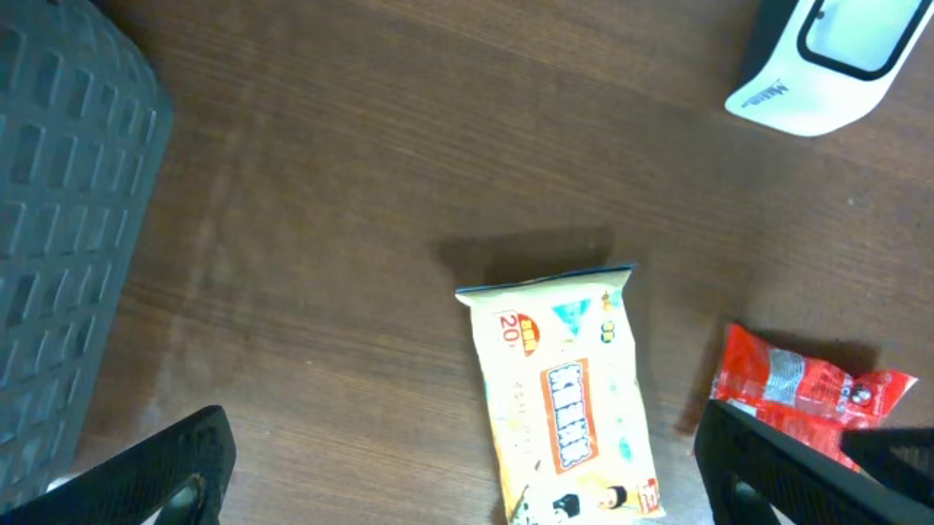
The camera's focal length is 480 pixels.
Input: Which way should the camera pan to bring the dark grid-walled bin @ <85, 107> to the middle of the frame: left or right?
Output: left
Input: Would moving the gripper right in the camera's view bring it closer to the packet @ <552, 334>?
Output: yes
